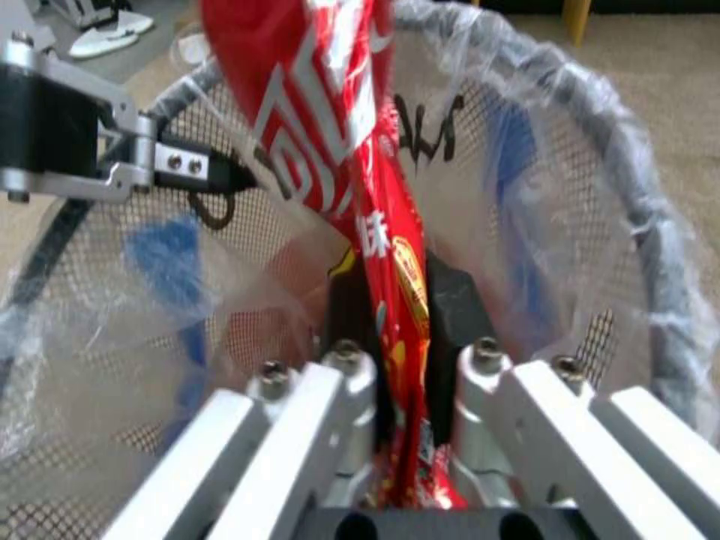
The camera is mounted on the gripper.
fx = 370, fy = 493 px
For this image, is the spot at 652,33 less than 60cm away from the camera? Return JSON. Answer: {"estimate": false}
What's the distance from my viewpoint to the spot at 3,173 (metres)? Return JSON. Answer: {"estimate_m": 0.13}
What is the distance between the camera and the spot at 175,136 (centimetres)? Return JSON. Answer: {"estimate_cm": 20}
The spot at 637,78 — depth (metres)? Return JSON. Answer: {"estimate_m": 1.06}
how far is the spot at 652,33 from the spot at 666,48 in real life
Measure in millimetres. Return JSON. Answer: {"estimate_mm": 101}
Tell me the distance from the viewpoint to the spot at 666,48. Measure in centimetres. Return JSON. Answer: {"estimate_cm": 114}
